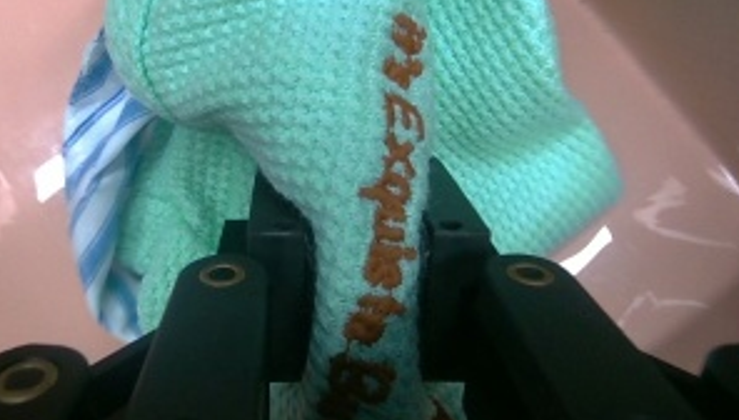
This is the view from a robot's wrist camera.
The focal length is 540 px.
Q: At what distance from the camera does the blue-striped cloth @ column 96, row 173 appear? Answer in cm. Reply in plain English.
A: The blue-striped cloth @ column 96, row 173 is at a depth of 11.2 cm.
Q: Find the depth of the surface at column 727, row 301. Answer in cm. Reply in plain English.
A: The z-distance from the camera to the surface at column 727, row 301 is 14.4 cm.
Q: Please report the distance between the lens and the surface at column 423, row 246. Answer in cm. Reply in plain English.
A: From the lens, the surface at column 423, row 246 is about 8.4 cm away.
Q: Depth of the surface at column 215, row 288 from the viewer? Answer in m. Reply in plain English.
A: In this image, the depth of the surface at column 215, row 288 is roughly 0.072 m.
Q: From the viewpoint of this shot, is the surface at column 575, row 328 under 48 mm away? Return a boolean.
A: False
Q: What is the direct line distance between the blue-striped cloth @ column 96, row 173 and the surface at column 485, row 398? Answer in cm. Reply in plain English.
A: The Euclidean distance from the blue-striped cloth @ column 96, row 173 to the surface at column 485, row 398 measures 9.0 cm.
